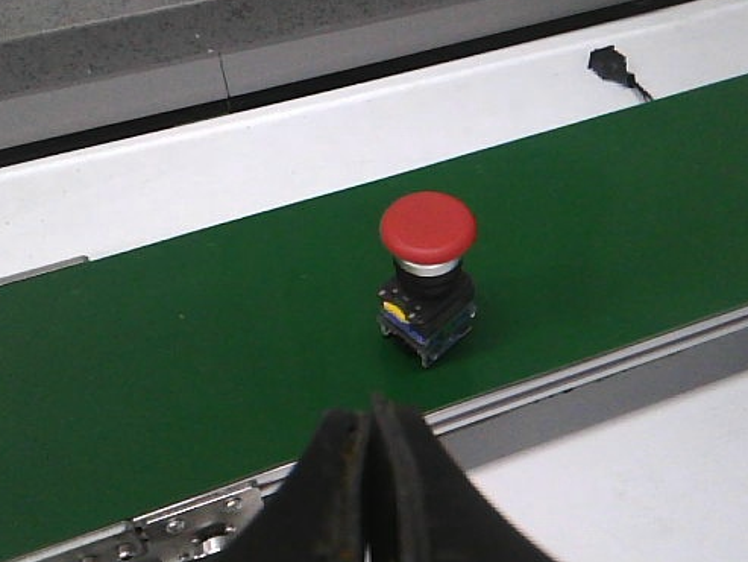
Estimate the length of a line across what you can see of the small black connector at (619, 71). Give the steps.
Real span ~ 5.3 cm
Endpoints: (594, 52), (648, 93)
Apparent span = sqrt((648 - 594)**2 + (93 - 52)**2) = 68 px
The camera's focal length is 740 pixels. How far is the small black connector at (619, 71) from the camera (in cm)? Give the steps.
Depth = focal length * real span / apparent span = 740 * 5.3 / 68 = 57.7 cm
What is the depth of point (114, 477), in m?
0.315
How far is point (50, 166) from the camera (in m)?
0.542
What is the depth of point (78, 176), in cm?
53.4
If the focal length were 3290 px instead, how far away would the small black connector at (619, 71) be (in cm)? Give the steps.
Depth = focal length * real span / apparent span = 3290 * 5.3 / 68 = 256.4 cm
